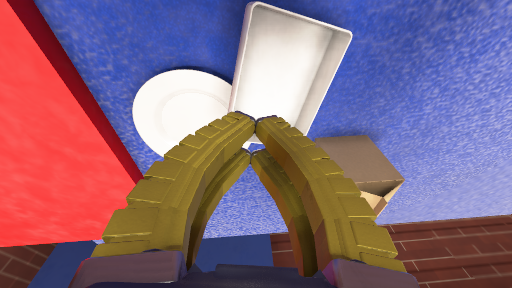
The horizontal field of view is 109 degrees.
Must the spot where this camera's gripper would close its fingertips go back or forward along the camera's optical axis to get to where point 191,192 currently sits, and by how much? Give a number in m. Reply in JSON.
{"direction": "back", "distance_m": 0.073}

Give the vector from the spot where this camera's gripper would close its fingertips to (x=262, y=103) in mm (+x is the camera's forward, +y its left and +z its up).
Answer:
(237, -16, 81)

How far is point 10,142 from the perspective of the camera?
1.256ft

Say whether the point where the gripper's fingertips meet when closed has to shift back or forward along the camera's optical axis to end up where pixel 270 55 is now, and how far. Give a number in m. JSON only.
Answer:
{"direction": "forward", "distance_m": 0.184}

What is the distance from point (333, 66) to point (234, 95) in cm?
17.5

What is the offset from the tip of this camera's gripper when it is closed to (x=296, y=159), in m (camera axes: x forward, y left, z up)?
(-0.048, -0.024, -0.011)

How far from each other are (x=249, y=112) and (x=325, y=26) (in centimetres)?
19.7

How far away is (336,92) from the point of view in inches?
15.97

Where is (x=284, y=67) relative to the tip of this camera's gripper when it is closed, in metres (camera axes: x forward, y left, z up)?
(0.201, -0.056, 0.140)

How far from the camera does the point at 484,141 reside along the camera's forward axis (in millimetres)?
540

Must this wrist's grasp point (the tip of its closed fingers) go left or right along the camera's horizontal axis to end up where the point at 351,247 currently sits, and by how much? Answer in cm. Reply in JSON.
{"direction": "right", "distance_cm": 3.5}

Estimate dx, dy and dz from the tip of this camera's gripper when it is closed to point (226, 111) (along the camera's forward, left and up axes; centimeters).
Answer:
(26.4, 6.3, 6.9)

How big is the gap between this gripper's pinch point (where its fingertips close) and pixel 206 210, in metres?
0.065

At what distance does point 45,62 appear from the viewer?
293mm

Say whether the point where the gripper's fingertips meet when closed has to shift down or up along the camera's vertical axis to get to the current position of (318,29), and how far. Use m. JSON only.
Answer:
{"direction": "up", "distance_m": 0.194}

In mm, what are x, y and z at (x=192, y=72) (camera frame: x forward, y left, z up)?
(338, 116, 130)

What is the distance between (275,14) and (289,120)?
0.203m

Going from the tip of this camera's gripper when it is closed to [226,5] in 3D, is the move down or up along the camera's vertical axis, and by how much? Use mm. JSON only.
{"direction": "up", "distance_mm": 217}

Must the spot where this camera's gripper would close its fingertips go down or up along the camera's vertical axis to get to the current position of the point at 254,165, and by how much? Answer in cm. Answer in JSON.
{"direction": "down", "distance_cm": 2.0}

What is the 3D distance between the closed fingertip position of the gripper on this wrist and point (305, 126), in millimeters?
261
